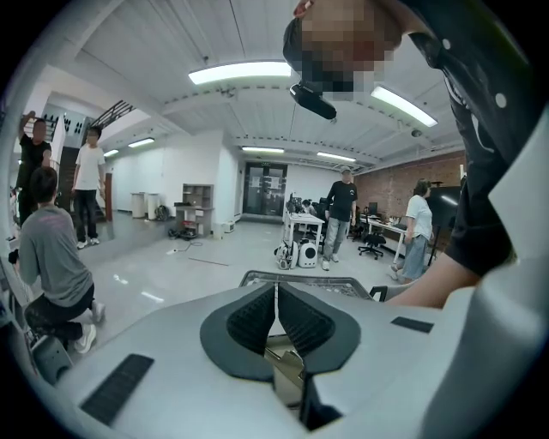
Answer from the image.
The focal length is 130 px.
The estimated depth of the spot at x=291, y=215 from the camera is 2.42 meters.
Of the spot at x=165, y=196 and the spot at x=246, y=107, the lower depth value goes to the spot at x=246, y=107.
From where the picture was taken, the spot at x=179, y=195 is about 3.02 meters away.
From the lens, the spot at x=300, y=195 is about 4.95 meters away.
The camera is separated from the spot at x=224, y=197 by 3.52 meters.
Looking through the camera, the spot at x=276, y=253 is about 1.98 meters away.
